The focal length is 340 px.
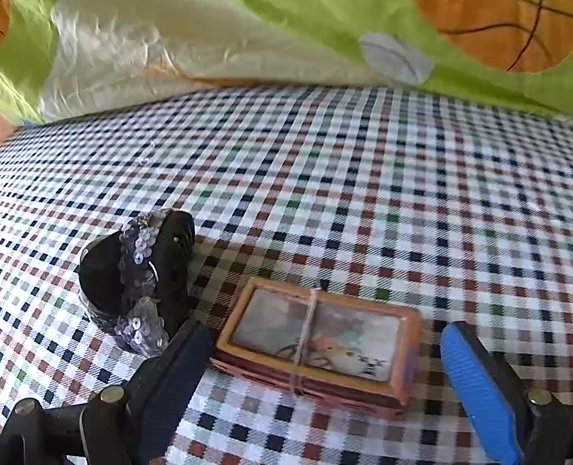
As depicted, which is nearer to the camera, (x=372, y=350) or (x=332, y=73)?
(x=372, y=350)

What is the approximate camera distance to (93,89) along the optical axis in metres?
0.288

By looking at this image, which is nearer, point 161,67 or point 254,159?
point 254,159

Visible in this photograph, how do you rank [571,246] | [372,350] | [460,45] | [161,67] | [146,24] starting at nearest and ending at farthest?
1. [372,350]
2. [571,246]
3. [460,45]
4. [146,24]
5. [161,67]

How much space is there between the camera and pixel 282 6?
8.57 inches

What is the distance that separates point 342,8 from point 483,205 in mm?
169

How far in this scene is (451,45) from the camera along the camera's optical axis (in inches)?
7.85

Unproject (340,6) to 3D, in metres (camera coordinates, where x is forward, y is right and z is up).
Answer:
(0.203, 0.035, 0.162)

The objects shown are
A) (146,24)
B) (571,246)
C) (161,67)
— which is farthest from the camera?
(161,67)

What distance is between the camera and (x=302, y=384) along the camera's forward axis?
10.8 cm

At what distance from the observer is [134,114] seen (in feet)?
0.993

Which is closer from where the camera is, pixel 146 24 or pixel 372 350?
pixel 372 350

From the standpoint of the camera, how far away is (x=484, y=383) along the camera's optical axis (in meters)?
0.072

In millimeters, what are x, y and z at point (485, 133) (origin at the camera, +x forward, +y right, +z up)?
(221, 151, 77)

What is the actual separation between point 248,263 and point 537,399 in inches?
5.35

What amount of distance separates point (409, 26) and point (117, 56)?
258 millimetres

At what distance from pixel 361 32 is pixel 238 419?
258 millimetres

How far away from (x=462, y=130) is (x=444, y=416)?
0.204 m

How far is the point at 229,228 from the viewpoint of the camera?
0.601 feet

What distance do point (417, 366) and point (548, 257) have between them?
10.1 cm

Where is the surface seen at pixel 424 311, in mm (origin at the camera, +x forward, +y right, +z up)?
(137, 60, -35)

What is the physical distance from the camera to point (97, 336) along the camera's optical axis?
0.145 meters

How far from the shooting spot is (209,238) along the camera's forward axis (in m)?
0.179
